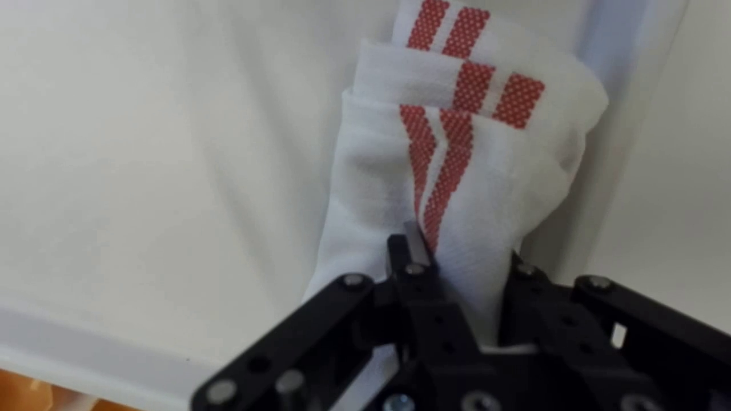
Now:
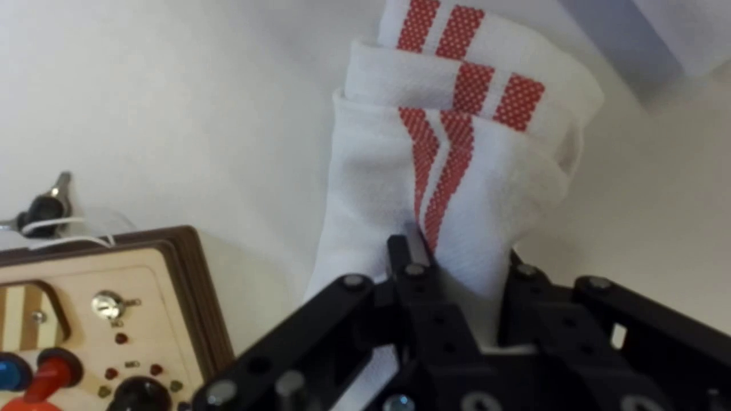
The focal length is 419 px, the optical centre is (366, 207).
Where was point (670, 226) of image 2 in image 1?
[279, 89]
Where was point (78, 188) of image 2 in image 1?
out of view
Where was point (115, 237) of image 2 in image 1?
out of view
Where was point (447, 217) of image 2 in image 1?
moved
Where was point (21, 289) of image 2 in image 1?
out of view
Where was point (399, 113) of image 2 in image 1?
moved
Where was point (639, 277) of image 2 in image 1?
[244, 133]
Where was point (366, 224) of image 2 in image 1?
moved
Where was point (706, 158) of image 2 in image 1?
[320, 28]
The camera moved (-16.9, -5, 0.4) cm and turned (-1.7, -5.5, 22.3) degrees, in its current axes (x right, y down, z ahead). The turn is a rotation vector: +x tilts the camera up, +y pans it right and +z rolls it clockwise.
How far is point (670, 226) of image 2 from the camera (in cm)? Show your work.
Match in image 1: (279, 89)
Lens distortion: small
Without the rotation = (279, 89) rotated by (1.7, 5.5, -22.3) degrees = (279, 112)
Shift in x = 279 - 670 = -391 px
Pixels from centre = 279 - 366 = -87 px
Depth = (focal length * move right - pixels from centre * move ahead) / shift = (419 * (-16.9) - (-87) * 0.4) / (-391) = (-7081.1 - (-34.8)) / (-391) = -7046.3 / (-391) = 18.0 cm
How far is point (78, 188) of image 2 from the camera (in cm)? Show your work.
Match in image 1: out of view, so can't triangulate
Estimated depth: about 20.6 cm
